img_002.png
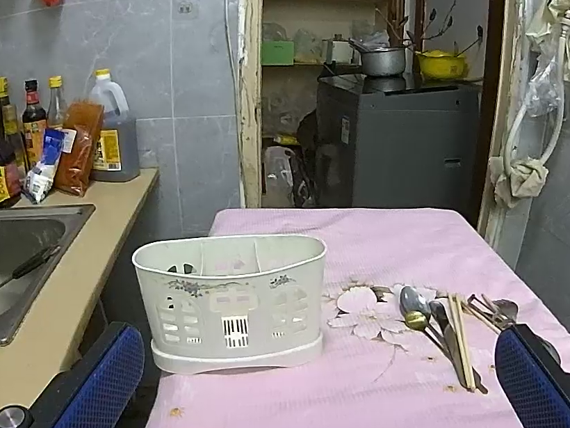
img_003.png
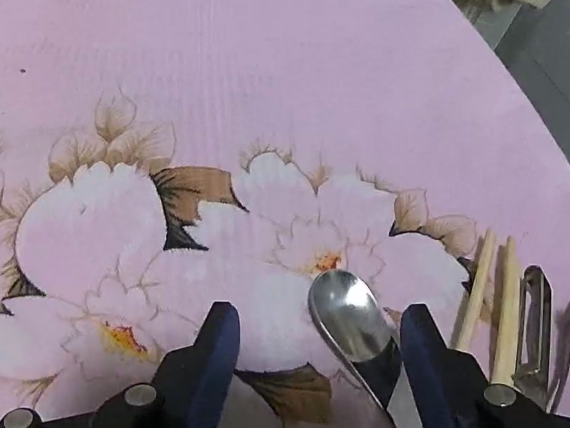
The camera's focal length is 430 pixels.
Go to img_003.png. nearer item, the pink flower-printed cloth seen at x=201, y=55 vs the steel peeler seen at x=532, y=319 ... the steel peeler
